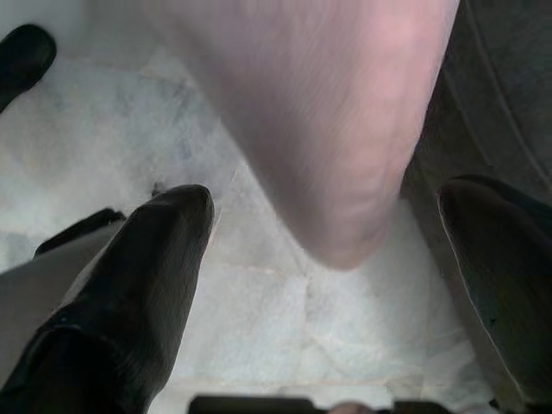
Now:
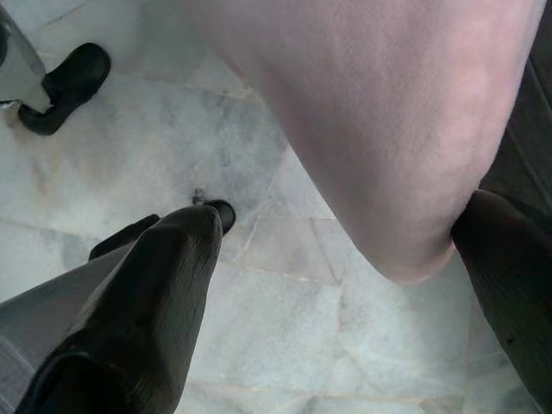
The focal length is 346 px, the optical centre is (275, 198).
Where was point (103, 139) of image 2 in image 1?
[51, 130]
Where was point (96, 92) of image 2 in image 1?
[40, 79]
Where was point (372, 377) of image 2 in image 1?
[338, 363]
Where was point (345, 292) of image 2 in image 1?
[311, 282]
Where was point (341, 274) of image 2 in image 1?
[307, 265]
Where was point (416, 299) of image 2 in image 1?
[378, 285]
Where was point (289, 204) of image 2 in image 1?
[253, 196]
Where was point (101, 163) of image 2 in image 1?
[49, 156]
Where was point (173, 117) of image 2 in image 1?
[128, 107]
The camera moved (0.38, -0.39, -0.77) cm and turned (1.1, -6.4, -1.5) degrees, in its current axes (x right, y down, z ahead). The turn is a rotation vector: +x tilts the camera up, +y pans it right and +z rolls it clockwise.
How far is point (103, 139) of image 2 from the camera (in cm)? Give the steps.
Match in image 1: (51, 130)
Lens distortion: small
Without the rotation = (51, 130) rotated by (-1.1, 6.4, 1.5) degrees = (105, 136)
Shift in y = 136 - 139 = -3 px, too small to triangulate
Depth by eye ~ 61.6 cm
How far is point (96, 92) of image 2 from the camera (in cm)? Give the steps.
Match in image 1: (40, 79)
Lens distortion: small
Without the rotation = (40, 79) rotated by (-1.1, 6.4, 1.5) degrees = (97, 89)
Shift in y = 89 - 92 = -3 px, too small to triangulate
Depth by eye ~ 60.5 cm
